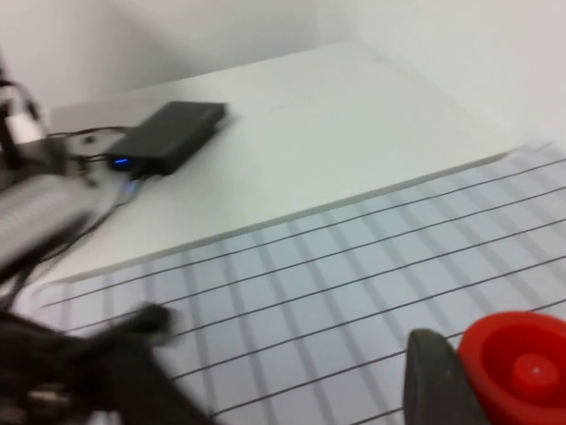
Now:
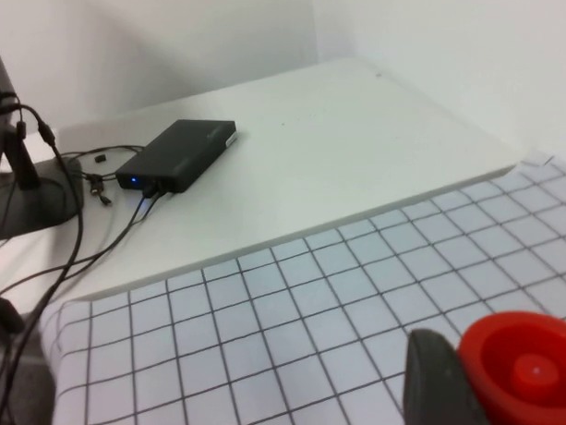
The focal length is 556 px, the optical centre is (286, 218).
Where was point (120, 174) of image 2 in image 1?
[108, 155]
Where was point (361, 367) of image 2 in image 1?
[341, 354]
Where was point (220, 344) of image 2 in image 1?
[196, 328]
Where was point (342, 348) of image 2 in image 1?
[322, 333]
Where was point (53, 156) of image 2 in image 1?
[40, 137]
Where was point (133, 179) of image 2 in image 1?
[120, 161]
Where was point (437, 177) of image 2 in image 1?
[431, 162]
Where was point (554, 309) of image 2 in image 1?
[546, 296]
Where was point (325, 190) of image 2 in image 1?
[316, 174]
